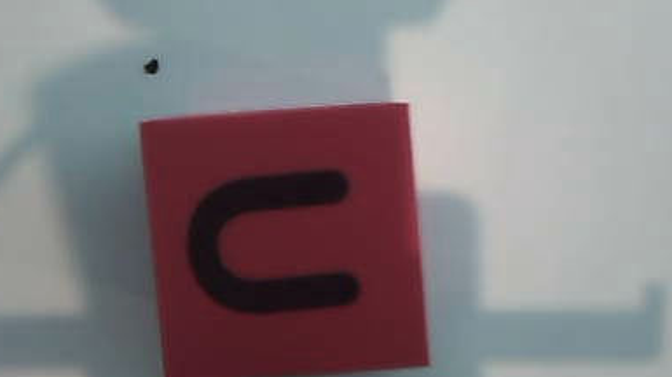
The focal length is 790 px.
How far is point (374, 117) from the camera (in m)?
0.15
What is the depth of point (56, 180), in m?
0.20
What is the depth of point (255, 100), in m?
0.20
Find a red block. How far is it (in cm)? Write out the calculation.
Position in the image: (281, 210)
Endpoints: (273, 110), (295, 374)
Size in pixels = √((295 - 273)² + (374 - 110)²) = 265 px
Real size ≈ 5.0 cm
Depth = focal length · real size / size in pixels = 790 · 5.0 / 265 = 14.9 cm
